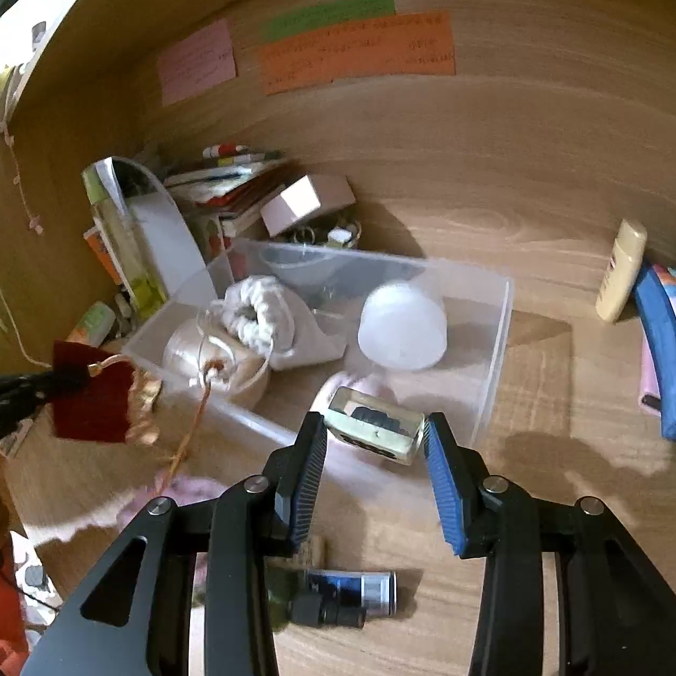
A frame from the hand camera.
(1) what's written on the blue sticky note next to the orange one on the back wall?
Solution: there's no blue note there; the ones near the orange one are green and pink.
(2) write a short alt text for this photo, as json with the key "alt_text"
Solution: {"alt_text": "a black gripper holding a small pale object over a clear plastic bin on a cluttered wooden desk"}
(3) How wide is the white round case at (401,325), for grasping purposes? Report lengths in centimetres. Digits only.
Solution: 6.2
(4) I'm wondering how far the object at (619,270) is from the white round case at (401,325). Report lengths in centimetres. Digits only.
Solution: 20.6
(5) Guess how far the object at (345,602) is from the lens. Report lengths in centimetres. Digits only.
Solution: 12.9
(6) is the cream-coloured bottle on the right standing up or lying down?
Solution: standing up
